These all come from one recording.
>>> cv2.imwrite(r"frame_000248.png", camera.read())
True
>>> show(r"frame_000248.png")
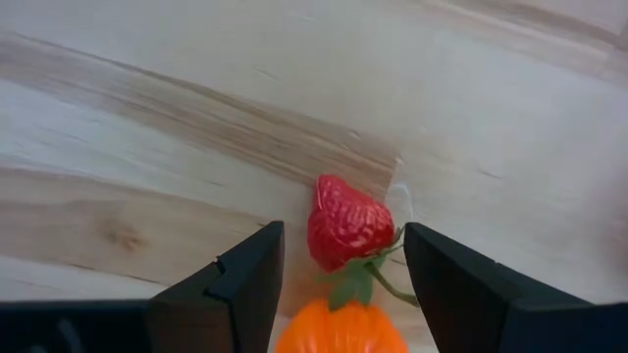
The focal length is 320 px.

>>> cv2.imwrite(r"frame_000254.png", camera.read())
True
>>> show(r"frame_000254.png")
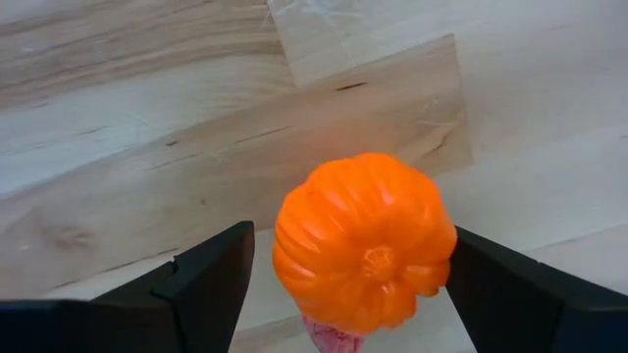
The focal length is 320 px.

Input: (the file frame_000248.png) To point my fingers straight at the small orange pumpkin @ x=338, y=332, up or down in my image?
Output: down
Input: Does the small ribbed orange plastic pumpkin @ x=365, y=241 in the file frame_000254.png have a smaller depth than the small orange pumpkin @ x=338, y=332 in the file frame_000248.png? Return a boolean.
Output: true
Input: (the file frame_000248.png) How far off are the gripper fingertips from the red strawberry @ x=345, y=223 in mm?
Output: 5 mm
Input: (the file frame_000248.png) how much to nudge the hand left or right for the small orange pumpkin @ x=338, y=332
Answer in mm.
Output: 3 mm left
